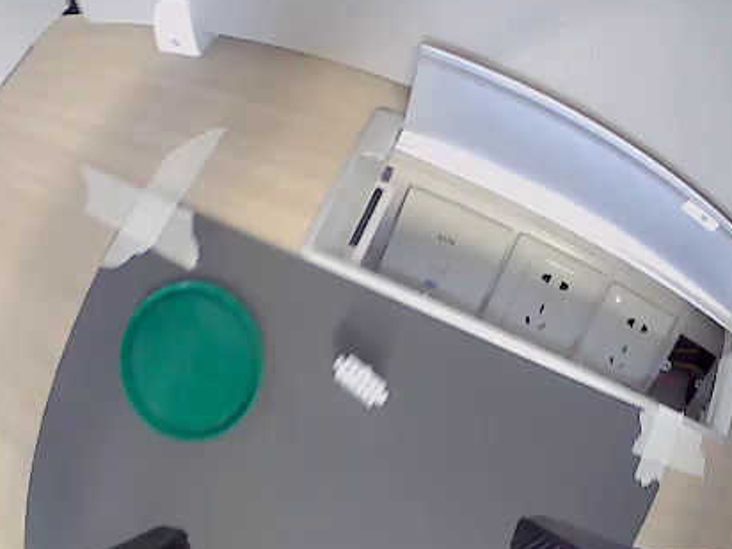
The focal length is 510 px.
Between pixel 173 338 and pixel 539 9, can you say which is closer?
pixel 539 9

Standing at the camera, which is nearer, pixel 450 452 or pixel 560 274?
pixel 450 452

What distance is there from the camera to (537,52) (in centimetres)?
21.8

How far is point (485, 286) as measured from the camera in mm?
389

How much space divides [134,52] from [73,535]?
383mm

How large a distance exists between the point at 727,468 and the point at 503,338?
24.6 cm

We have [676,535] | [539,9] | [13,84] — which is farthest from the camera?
[13,84]

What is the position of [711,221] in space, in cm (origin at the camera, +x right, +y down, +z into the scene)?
(21.5, -3.6, 22.9)

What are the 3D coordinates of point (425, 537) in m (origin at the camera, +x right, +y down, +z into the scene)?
(0.032, 0.141, 0.233)

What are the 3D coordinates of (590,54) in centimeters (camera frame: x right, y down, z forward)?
(11.2, -11.1, 19.8)

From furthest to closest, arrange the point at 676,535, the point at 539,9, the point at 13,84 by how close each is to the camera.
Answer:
the point at 13,84 → the point at 676,535 → the point at 539,9

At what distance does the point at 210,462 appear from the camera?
24.3 centimetres

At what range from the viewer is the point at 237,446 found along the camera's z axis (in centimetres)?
24.7

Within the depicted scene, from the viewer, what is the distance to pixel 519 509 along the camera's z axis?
0.784ft

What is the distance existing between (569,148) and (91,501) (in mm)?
358

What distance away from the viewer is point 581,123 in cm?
23.5

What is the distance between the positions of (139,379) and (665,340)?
414 millimetres

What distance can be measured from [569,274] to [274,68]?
10.74 inches

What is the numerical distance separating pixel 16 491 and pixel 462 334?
13.27 inches

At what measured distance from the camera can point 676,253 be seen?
0.276m

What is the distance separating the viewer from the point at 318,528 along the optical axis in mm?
234

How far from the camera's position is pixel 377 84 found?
32.3 centimetres
